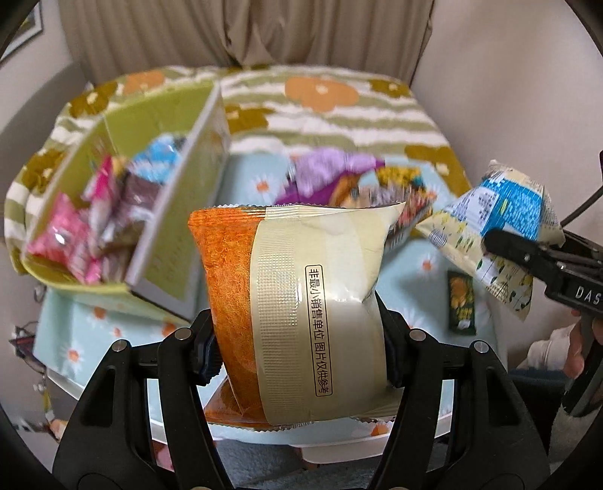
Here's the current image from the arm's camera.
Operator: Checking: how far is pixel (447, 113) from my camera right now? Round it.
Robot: approximately 85 cm
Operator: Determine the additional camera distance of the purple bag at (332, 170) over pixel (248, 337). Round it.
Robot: approximately 21 cm
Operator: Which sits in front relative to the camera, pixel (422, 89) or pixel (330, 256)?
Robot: pixel (330, 256)
